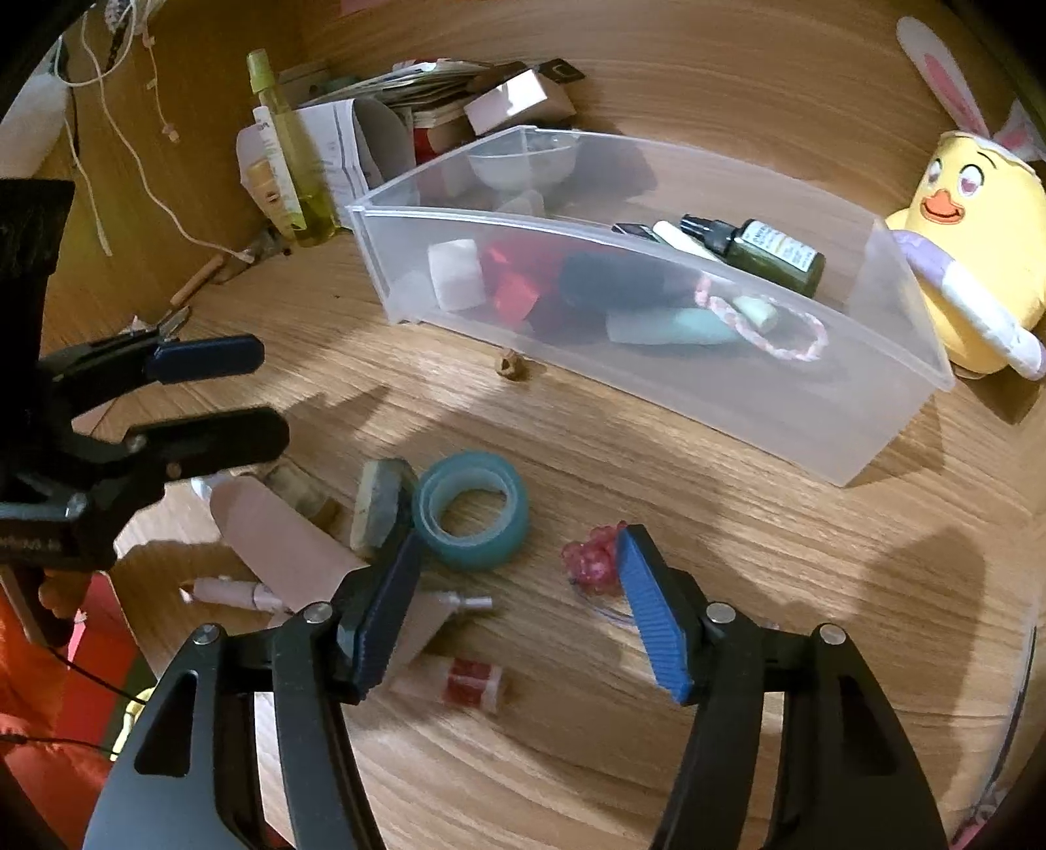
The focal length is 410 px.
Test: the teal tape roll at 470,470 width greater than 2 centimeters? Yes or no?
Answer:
yes
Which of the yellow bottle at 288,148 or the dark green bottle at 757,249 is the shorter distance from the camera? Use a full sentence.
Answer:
Looking at the yellow bottle at 288,148 and the dark green bottle at 757,249, what sits nearer the lens is the dark green bottle.
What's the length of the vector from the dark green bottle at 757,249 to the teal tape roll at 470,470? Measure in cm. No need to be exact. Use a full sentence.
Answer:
From the dark green bottle at 757,249 to the teal tape roll at 470,470 it is 19 centimeters.
